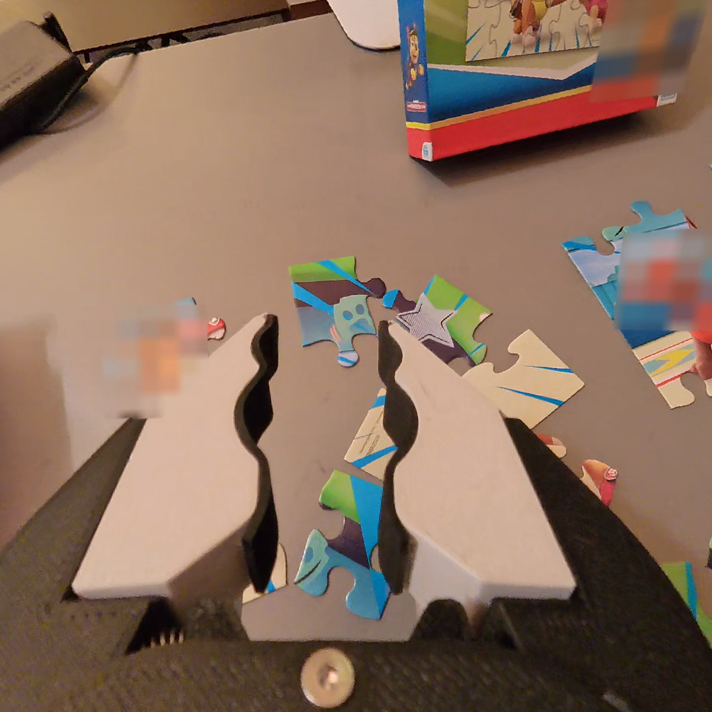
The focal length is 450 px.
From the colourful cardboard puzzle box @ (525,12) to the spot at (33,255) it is 335 millimeters.
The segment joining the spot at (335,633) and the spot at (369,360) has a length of 141 millimeters.
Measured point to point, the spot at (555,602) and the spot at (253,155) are 335 millimeters apart.
